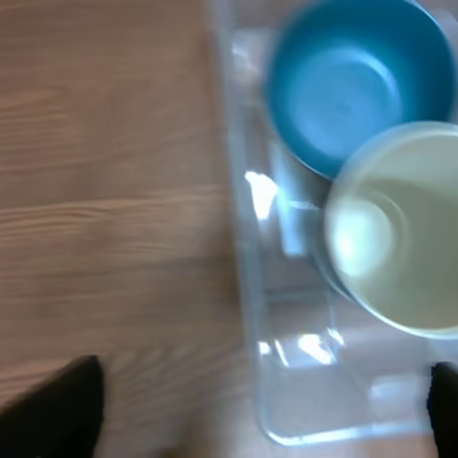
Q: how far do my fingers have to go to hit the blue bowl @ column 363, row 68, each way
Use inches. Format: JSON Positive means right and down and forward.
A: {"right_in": 3.6, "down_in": -1.5, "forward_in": 14.4}
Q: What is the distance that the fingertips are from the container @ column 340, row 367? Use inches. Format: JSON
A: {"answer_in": 14.4}
